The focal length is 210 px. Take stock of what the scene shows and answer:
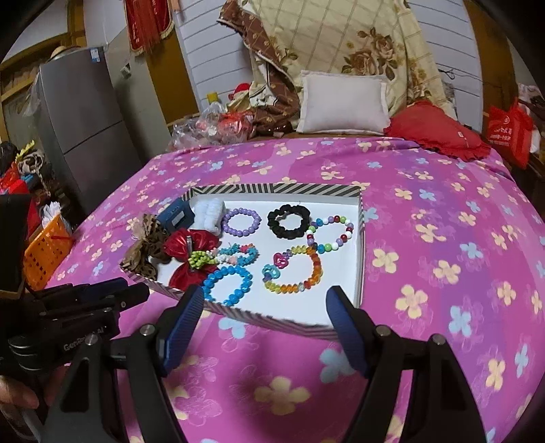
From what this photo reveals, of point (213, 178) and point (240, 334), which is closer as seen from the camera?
point (240, 334)

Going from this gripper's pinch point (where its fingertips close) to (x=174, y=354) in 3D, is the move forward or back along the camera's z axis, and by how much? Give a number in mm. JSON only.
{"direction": "back", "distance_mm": 62}

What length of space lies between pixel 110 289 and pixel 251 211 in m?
0.247

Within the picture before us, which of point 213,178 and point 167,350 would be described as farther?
point 213,178

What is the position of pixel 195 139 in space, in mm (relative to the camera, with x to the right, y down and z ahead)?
(-313, -438, 868)

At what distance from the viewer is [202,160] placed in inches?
27.17

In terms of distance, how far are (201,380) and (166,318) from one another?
137mm

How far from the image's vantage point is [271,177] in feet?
1.441

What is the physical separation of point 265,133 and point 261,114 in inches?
3.83

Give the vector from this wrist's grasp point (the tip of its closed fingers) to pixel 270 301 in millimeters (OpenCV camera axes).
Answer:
(8, 38, 92)

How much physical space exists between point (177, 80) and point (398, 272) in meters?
1.531

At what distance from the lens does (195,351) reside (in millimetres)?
189

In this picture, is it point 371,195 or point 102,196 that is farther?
point 102,196

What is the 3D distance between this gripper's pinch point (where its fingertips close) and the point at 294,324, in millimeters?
57

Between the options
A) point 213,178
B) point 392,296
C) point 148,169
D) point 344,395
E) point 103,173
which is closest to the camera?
point 344,395

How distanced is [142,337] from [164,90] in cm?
161.5

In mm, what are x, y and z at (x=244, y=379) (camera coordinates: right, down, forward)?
(-17, 136, 159)

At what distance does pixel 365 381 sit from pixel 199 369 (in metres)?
0.159

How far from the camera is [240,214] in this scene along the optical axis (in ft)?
1.188

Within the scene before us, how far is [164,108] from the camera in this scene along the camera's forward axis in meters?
1.212

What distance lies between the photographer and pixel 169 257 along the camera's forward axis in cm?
30.8

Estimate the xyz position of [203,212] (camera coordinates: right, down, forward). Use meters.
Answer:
(-0.097, -0.034, 0.328)

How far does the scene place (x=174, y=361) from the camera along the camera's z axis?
66 millimetres

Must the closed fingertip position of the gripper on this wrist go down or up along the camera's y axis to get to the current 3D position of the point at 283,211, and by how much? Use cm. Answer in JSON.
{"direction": "up", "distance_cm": 7.0}

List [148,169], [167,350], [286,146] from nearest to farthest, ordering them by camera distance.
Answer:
[167,350]
[286,146]
[148,169]

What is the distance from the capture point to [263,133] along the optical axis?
882mm

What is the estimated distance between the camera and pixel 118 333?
0.336 ft
